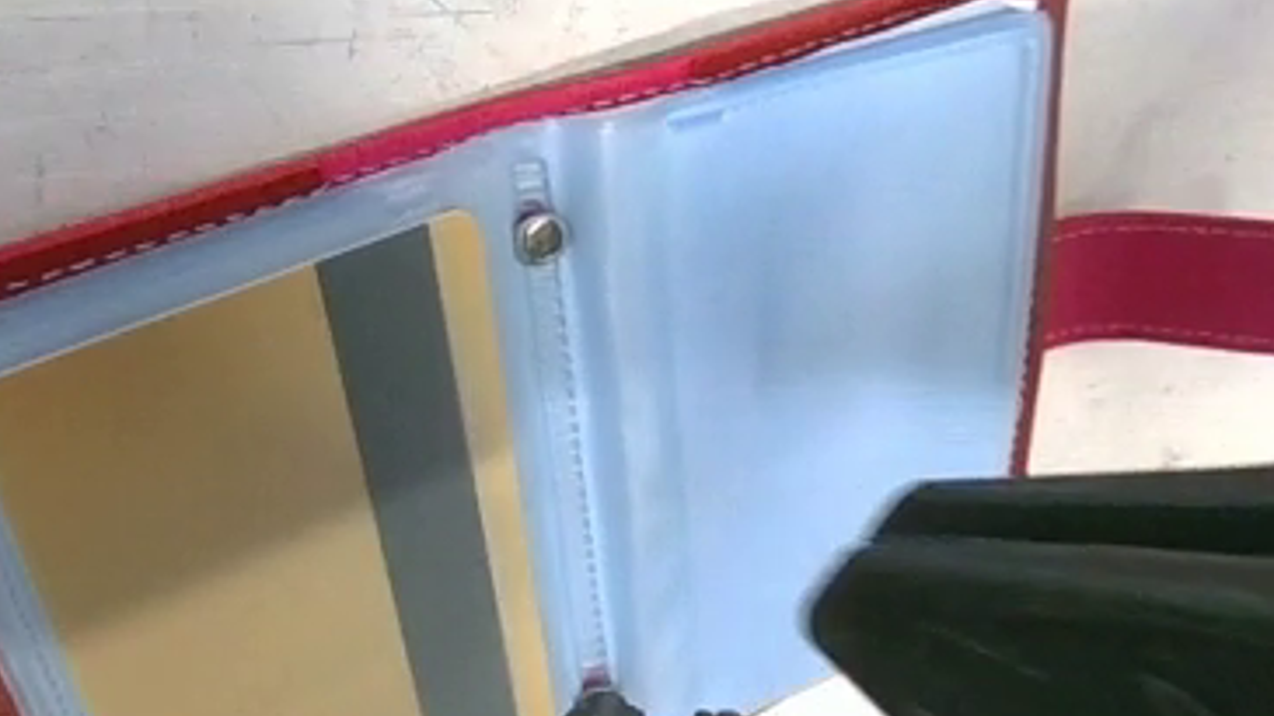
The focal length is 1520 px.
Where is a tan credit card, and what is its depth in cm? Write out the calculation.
Position in the image: (246, 459)
Endpoints: (74, 683), (519, 497)
Span in pixels = √((519 − 74)² + (683 − 497)²) = 482 px
Real span ≈ 5.4 cm
Distance from the camera = focal length × real span / span in pixels = 1520 × 5.4 / 482 = 17.0 cm
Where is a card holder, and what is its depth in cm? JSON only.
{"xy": [399, 441], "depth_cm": 17.0}
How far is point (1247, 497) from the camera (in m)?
0.151
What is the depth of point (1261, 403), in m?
0.279
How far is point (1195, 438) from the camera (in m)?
0.273
